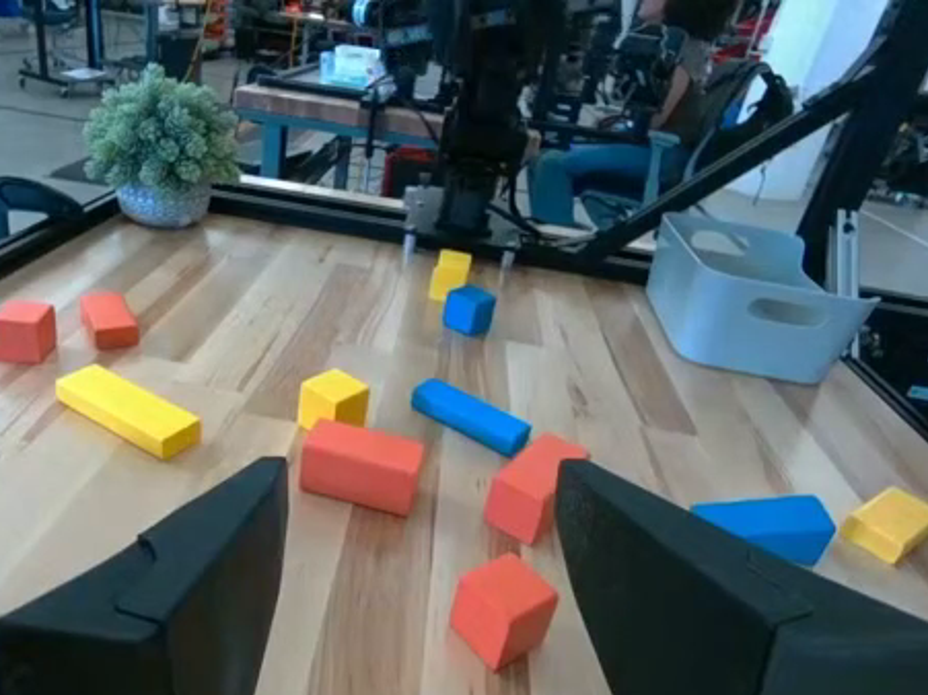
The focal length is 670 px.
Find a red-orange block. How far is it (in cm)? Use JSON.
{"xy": [503, 607], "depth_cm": 26.7}
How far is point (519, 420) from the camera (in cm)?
41.8
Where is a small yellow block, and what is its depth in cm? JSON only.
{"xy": [887, 527], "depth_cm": 37.2}
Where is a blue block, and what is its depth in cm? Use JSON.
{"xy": [439, 401], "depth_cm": 43.2}
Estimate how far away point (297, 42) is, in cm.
509.5
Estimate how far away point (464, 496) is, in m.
0.371
